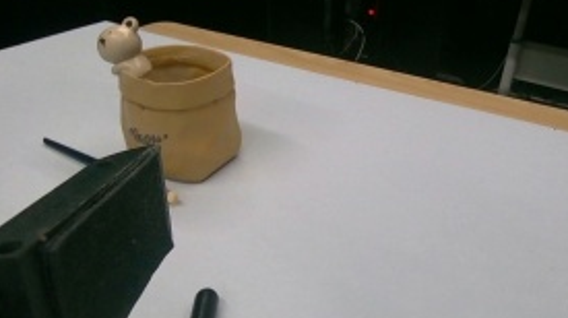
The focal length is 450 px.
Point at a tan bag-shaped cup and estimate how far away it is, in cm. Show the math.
Location: (178, 116)
Opposite edges: (122, 116), (233, 110)
Span in pixels = √((233 - 122)² + (116 - 110)²) = 111 px
True span ≈ 7.4 cm
Depth = focal length · true span / span in pixels = 450 · 7.4 / 111 = 30.0 cm
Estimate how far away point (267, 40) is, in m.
1.501
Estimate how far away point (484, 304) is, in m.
0.236
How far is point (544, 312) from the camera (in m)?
0.233
